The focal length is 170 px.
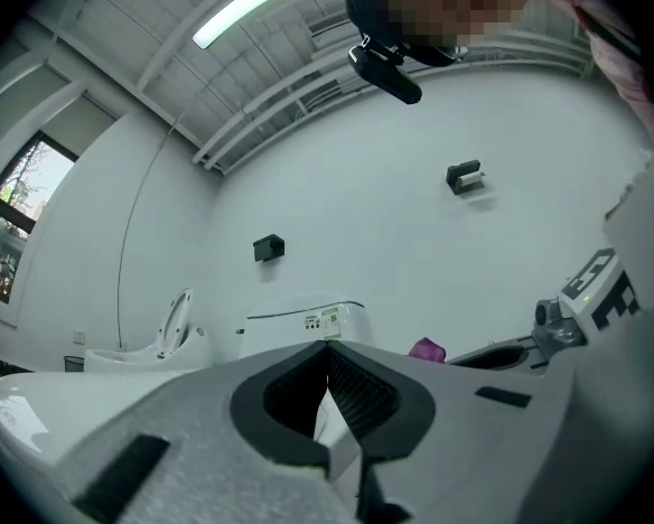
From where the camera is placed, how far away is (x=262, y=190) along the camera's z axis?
1374 millimetres

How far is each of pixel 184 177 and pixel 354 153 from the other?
1.93 m

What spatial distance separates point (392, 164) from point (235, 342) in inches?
57.33

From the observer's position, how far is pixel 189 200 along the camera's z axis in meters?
1.53

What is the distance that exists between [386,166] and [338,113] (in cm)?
105.5

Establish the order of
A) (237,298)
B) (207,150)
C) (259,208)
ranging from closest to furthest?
(237,298) < (259,208) < (207,150)

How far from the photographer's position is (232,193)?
1.67 meters

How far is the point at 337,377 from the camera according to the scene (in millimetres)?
93

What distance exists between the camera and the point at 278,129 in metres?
1.85

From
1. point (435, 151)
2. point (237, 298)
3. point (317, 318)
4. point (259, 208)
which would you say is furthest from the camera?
point (259, 208)

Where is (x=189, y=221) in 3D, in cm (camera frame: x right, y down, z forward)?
(-148.0, -43.7, 149.5)

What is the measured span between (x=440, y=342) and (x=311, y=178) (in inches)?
47.13

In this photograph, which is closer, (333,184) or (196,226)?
(333,184)

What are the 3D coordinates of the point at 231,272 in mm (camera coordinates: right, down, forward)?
(-726, 83, 1179)

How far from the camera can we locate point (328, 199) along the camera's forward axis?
0.99 metres

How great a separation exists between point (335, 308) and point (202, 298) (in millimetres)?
1431

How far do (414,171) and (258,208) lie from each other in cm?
116.4

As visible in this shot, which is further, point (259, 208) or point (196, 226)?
point (196, 226)

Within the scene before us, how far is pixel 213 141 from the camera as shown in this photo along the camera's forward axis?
1.47 metres

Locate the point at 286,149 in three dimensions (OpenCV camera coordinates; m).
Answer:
(-0.410, -1.137, 1.486)

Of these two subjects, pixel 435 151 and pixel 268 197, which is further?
pixel 268 197

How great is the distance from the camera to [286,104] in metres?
1.30

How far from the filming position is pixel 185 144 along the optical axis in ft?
4.98
